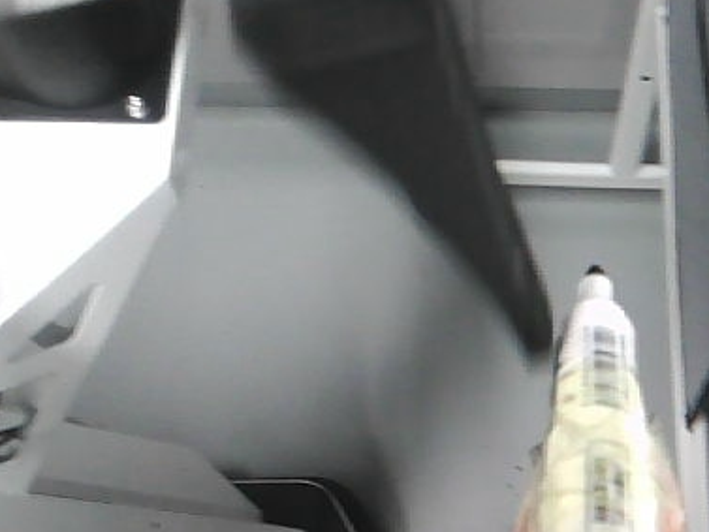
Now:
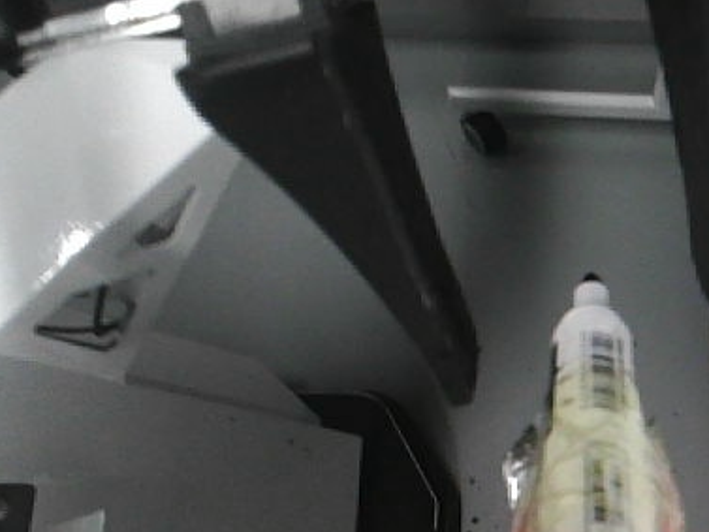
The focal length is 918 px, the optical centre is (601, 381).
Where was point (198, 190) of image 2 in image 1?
[102, 284]
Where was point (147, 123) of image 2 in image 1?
[44, 215]
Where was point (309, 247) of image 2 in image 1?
[252, 324]
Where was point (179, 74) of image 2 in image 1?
moved
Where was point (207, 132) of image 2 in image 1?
[111, 224]
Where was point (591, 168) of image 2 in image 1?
[546, 238]
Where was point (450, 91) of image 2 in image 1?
hidden
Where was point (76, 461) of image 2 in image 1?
out of view
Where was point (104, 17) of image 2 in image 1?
moved
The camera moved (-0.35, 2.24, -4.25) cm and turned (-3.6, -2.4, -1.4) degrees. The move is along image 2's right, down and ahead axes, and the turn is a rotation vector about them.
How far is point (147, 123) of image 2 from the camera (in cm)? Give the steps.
In image 1: (44, 215)
Lens distortion: small
Corrected for the turn = (44, 215) rotated by (3.6, 2.4, 1.4) degrees = (93, 146)
Shift in x = 93 − 147 = -54 px
Pixels from centre = 93 − 601 = -508 px
Depth = (focal length × move right − pixels from centre × move ahead) / shift = (918 × (-0.35) − (-508) × (-4.25)) / (-54) = (-321.3 − 2159) / (-54) = -2480.3 / (-54) = 45.9 cm
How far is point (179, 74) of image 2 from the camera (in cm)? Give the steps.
In image 1: it moved, so can't triangulate
Estimated depth ≈ 12.2 cm
